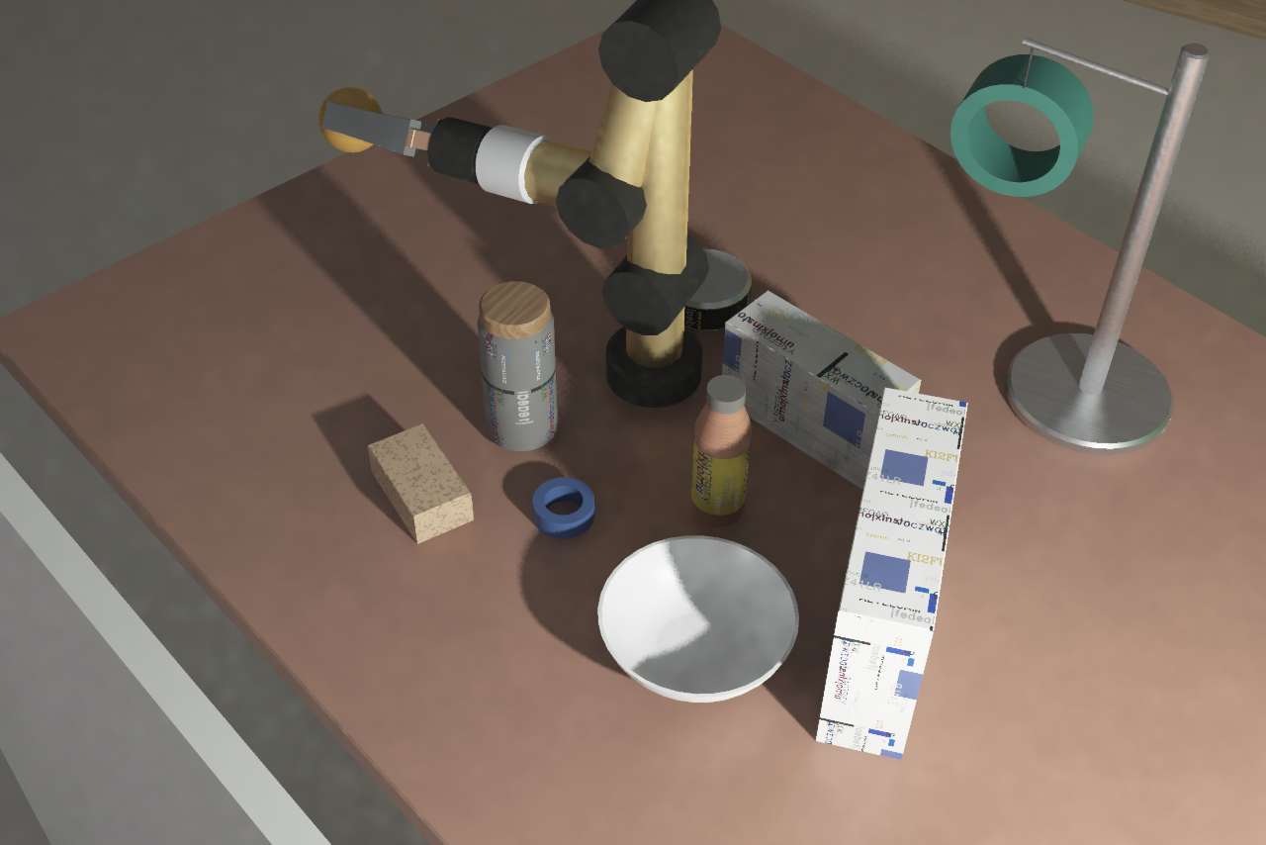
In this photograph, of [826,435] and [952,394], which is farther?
[952,394]

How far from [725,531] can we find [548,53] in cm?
212.3

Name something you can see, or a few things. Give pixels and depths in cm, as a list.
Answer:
- box (420, 483): 124.5 cm
- jar (517, 365): 123.7 cm

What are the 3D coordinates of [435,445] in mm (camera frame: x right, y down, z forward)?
(-164, 19, 1274)

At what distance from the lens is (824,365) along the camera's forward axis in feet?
4.136

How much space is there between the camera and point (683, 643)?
117.4 cm

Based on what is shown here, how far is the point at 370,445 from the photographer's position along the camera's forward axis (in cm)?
127.3

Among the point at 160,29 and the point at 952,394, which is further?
the point at 160,29

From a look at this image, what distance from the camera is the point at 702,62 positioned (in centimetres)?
173.9

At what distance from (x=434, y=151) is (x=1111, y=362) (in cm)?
62.8

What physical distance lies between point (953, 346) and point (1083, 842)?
50.3 centimetres

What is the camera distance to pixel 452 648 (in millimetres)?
1173

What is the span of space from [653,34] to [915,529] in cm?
39.4

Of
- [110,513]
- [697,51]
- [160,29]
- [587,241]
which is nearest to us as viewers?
[697,51]

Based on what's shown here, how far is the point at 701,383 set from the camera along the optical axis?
1378 mm

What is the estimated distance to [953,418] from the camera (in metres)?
1.131

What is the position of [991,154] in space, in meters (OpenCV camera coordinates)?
(0.298, -0.223, 1.277)

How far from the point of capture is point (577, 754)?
3.641 ft
